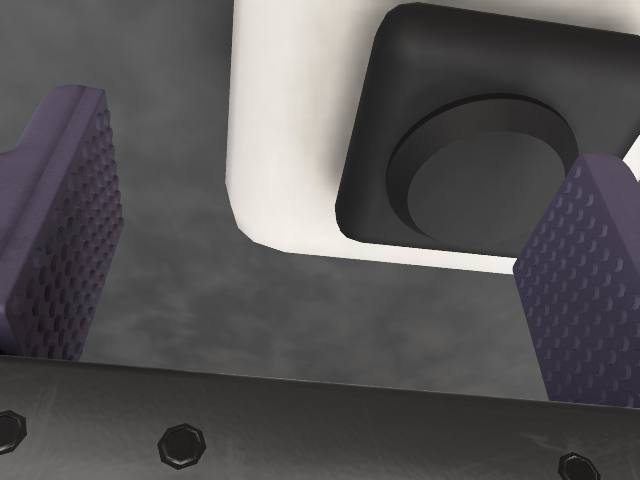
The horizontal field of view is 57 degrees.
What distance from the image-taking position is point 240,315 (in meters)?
0.519

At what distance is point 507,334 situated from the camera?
21.34 inches

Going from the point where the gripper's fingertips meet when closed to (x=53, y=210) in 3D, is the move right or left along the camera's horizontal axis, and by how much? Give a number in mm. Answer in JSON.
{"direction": "left", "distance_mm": 45}

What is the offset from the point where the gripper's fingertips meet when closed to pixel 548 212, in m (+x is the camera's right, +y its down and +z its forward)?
(0.047, 0.005, 0.001)

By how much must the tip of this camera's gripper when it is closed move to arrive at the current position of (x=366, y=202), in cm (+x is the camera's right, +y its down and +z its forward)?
(1.2, -0.2, 7.1)

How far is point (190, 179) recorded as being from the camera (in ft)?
1.325

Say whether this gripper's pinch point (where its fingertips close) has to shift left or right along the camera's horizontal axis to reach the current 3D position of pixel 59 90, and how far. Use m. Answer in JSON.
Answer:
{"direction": "left", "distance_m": 0.052}

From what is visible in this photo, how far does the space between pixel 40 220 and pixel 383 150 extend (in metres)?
0.118

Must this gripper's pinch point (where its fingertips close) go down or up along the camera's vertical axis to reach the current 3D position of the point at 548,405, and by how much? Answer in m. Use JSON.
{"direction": "down", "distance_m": 0.031}

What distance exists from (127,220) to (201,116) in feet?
0.370

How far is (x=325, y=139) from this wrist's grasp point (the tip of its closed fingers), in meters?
0.091

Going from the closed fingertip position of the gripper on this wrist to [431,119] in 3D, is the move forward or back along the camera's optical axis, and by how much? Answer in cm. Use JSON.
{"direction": "forward", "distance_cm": 4.1}

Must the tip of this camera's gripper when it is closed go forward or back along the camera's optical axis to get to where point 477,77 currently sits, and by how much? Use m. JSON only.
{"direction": "forward", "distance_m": 0.035}

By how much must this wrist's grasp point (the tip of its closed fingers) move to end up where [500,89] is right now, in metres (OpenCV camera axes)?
(0.048, -0.032, 0.038)

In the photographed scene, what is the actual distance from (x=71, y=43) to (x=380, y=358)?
383 mm

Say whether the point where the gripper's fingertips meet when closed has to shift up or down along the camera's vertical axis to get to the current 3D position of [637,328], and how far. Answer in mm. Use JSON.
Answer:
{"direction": "down", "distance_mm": 26}

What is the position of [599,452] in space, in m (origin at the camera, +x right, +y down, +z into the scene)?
(0.032, 0.024, 0.067)

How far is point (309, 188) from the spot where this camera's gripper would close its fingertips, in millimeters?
106

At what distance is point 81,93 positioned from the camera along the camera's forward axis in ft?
0.357

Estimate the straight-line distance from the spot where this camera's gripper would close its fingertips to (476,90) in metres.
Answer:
0.064
